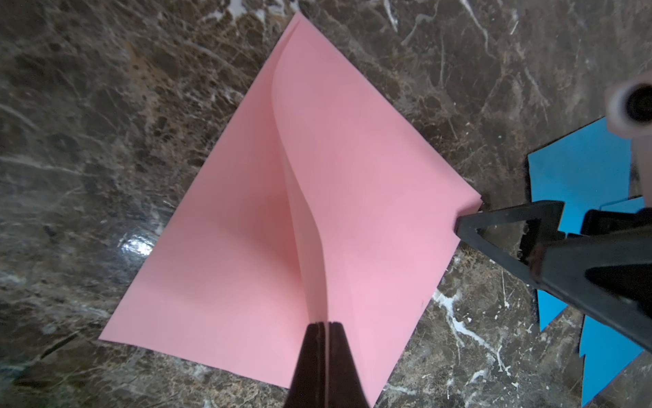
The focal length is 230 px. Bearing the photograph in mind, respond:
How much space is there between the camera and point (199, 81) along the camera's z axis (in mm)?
116

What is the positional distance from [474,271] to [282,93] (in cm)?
21.4

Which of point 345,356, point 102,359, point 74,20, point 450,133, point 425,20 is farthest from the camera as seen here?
point 450,133

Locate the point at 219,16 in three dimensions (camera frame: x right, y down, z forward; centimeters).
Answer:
(-5.4, -8.9, 11.5)

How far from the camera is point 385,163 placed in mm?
161

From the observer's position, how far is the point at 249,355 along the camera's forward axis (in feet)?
0.479

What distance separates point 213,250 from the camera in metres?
0.129

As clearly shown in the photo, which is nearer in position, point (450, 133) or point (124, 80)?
point (124, 80)

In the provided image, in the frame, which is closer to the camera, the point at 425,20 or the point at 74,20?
the point at 74,20

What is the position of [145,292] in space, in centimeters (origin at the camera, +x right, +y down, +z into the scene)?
(-9.6, 4.4, 12.1)

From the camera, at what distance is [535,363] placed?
0.272 metres

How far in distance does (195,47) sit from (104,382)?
169 millimetres

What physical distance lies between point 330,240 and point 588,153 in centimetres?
30.2

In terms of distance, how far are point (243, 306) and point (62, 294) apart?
0.277 ft

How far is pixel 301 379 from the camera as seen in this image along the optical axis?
2.57 inches

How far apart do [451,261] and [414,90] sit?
135 millimetres

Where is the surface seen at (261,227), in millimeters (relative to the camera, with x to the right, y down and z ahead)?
(-39, 13, 137)

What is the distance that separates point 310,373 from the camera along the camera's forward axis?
0.067 m

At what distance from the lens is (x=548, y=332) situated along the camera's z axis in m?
0.273

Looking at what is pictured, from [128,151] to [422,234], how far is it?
0.628ft

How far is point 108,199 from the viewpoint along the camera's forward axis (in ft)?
0.360

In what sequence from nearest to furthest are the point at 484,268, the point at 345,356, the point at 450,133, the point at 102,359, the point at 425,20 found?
the point at 345,356
the point at 102,359
the point at 425,20
the point at 450,133
the point at 484,268
